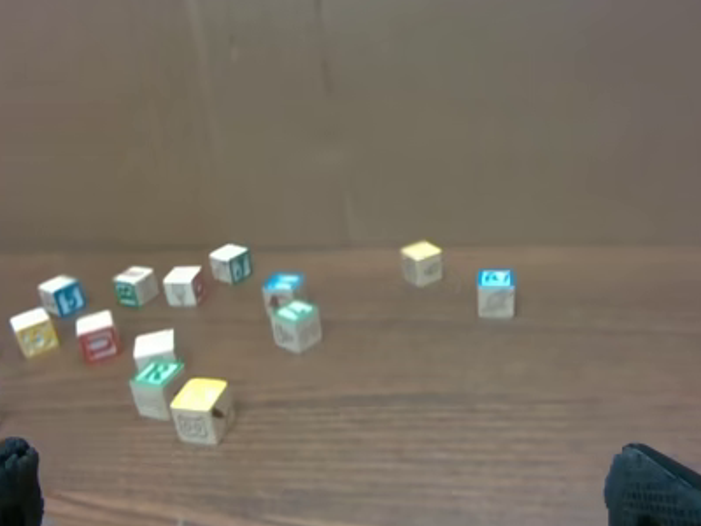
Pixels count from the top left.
Not the length, the width: how wide is the yellow cube?
=> About 3.8 cm across.
Range to the yellow cube?
=> Maybe 37.0 cm.
